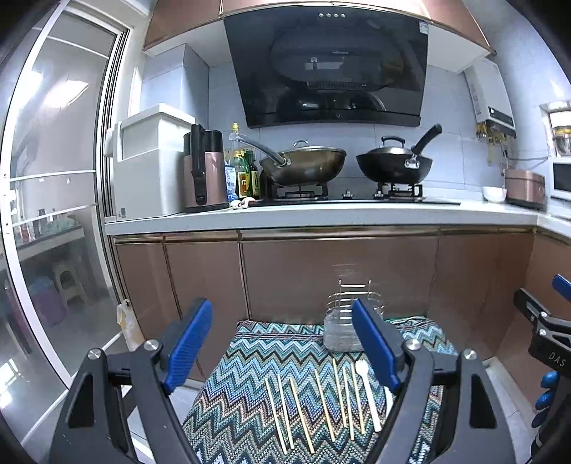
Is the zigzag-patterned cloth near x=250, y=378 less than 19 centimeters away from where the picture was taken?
No
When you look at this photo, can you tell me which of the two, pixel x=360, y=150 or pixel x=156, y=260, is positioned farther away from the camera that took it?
pixel x=360, y=150
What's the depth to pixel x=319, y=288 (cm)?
58.6
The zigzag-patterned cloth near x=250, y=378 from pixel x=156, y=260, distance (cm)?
47.6
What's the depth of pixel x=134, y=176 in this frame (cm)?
57.6
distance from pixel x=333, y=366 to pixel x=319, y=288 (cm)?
21.9
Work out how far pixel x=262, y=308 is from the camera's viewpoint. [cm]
62.7
